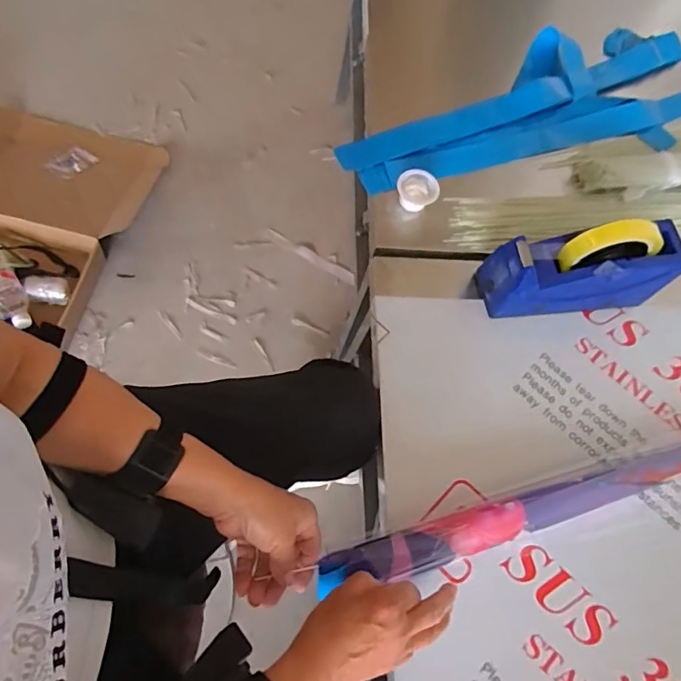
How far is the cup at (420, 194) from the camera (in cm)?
68.5
